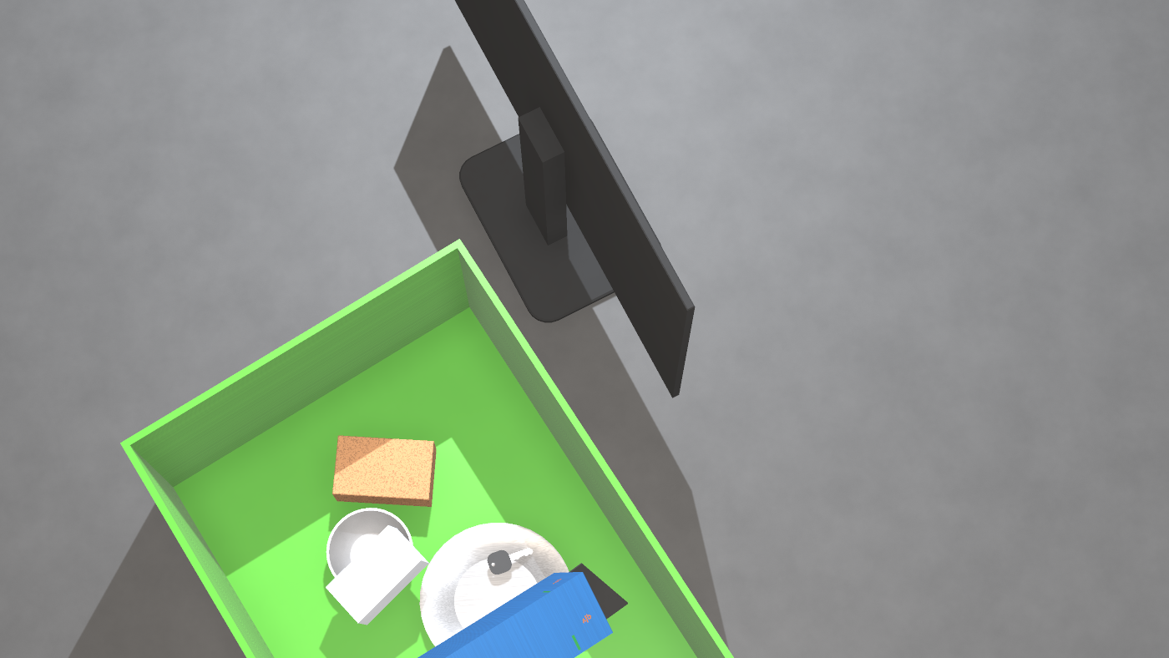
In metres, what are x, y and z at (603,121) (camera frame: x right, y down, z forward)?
(0.022, -0.242, 2.333)

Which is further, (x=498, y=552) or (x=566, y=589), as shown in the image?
(x=498, y=552)

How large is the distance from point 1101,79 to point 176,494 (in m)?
1.17

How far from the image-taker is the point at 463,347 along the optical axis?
2.26 metres

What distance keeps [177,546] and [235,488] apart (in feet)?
0.29

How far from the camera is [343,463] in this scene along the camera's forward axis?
2.18m

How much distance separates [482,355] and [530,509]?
0.18 metres

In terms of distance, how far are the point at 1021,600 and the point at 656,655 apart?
40.3 cm

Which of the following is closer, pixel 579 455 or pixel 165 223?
pixel 579 455

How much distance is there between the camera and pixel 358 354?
2183 millimetres

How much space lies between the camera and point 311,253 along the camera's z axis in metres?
2.29

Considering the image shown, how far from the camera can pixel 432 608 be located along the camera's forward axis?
2.16 m

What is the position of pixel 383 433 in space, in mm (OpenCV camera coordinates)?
(-224, 117, 2230)

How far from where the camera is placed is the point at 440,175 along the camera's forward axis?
2.31 meters

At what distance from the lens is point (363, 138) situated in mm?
2328

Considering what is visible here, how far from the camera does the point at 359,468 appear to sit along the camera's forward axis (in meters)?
2.18
